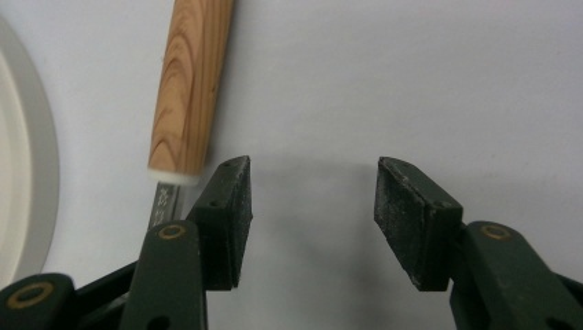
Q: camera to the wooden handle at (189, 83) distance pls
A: Approx. 110 millimeters.
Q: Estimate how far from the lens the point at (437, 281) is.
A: Approx. 72 millimeters.
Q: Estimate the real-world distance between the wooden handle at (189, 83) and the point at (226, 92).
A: Approx. 17 millimeters.
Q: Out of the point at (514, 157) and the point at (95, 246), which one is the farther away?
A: The point at (95, 246).
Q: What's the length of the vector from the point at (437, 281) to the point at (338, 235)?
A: Approx. 48 millimeters.
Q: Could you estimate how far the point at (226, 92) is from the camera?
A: Approx. 123 millimeters.
